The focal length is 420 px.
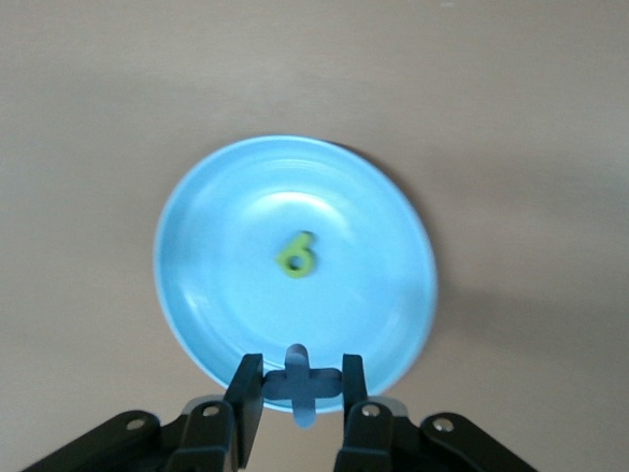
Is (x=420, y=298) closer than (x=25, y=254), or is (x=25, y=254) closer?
(x=420, y=298)

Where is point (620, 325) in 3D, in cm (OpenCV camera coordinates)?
(19.7, 5.7, 25.9)

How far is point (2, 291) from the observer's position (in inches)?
14.93

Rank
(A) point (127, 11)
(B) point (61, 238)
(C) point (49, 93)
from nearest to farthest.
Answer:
(A) point (127, 11)
(C) point (49, 93)
(B) point (61, 238)

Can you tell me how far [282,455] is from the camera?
342 millimetres

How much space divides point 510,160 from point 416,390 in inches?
6.85

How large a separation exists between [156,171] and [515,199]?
0.834 feet

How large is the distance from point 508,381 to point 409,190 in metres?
0.15

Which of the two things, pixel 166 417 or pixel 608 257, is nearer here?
pixel 608 257

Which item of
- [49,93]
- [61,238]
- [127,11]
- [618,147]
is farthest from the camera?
[61,238]

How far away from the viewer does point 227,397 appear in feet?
0.42

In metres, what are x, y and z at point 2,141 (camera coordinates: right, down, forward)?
(-0.254, -0.077, 0.345)

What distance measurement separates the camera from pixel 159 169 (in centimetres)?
31.6

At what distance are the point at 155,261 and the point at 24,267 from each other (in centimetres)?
15.0

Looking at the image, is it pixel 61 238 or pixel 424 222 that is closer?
pixel 424 222

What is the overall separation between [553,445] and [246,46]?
34.9cm

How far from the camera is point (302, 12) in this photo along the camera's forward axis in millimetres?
267

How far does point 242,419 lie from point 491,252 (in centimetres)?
20.4

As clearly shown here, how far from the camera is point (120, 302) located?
350 mm

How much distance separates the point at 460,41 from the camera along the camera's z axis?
249 mm

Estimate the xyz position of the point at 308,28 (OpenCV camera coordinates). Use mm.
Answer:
(-4, -134, 269)

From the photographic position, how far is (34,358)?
0.39 metres

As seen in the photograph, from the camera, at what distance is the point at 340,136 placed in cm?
27.8
